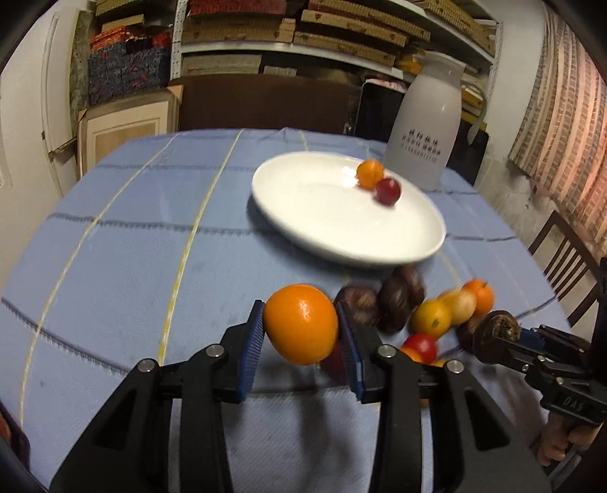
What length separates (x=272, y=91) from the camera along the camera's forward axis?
91.0cm

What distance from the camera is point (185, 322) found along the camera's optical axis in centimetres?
16.3

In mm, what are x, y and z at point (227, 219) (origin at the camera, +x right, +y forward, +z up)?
(-84, 262, 35)

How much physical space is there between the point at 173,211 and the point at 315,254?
7.18 inches

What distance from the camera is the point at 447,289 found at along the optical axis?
0.231 m

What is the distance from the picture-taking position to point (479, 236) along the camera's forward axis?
0.336 metres

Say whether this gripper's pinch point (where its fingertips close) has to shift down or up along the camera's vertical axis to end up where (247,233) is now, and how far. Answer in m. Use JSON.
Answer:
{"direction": "up", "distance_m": 0.053}

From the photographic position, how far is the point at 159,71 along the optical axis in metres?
0.764

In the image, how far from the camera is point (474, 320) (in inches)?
6.91

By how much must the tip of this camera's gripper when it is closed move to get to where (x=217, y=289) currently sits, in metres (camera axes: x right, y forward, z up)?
(-0.071, 0.062, 0.000)

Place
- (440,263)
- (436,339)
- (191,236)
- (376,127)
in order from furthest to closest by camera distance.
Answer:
(376,127) → (440,263) → (191,236) → (436,339)

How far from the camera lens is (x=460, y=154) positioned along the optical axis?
1.119 metres

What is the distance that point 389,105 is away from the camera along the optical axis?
3.141 ft

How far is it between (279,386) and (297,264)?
0.388 ft

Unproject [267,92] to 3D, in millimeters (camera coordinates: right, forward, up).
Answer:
(-152, 910, 739)

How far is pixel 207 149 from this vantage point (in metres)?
0.416

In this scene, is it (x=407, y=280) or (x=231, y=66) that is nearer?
(x=407, y=280)

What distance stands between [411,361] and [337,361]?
7.0 centimetres

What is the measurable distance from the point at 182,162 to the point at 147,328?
0.323 m

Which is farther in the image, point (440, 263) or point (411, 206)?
point (411, 206)

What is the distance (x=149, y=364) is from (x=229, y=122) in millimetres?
1142

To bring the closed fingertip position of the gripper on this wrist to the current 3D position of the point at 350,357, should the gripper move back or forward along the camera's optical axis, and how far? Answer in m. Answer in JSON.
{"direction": "back", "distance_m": 0.046}

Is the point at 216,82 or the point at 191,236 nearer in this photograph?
the point at 191,236

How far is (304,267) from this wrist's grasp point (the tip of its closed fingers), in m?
0.096

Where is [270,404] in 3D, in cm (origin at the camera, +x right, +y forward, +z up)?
(-2.0, 13.0, -10.3)

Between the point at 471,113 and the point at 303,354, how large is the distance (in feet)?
5.691

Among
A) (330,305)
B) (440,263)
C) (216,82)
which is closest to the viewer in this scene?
(330,305)
